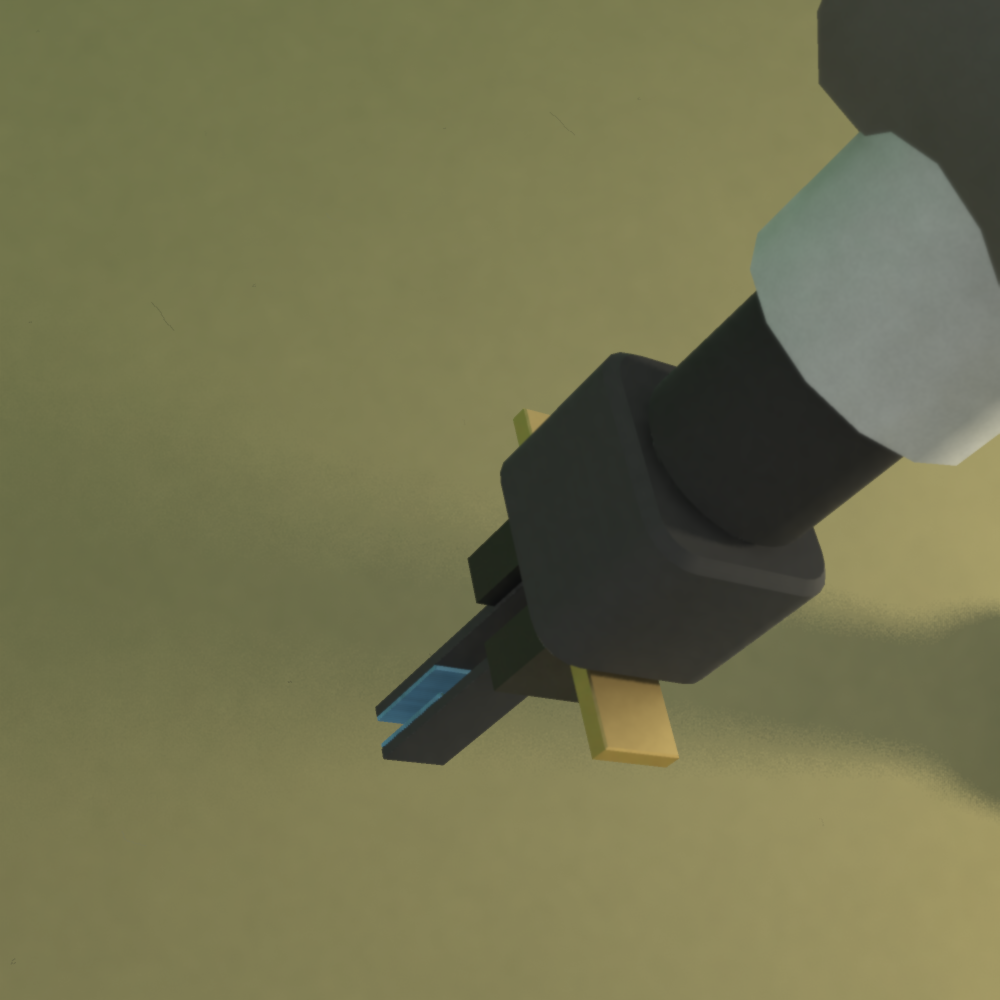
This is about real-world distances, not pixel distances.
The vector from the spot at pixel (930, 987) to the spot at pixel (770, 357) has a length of 19.0 inches.
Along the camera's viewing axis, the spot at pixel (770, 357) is 12.0 inches out.
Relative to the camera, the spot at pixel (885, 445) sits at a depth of 11.6 inches.
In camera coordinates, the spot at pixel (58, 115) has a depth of 40.8 inches.
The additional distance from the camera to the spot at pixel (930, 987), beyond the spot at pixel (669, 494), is 14.5 inches.
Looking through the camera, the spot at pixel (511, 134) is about 40.5 inches away.
